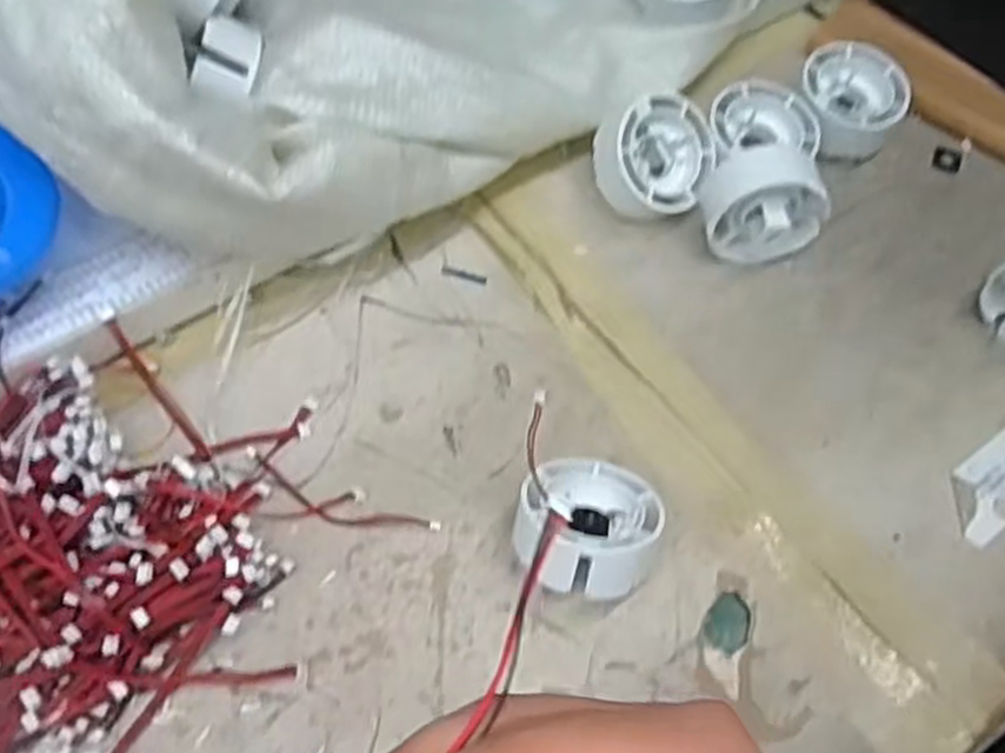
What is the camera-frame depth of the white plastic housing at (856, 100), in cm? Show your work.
Opposite edges: (855, 41), (855, 162)
Physical size parallel to the image plane: about 6.1 cm
Size in pixels = 162 - 41 = 121 px
Focal length: about 910 px
Distance from the camera = focal length * physical size / size in pixels = 910 * 6.1 / 121 = 45.9 cm
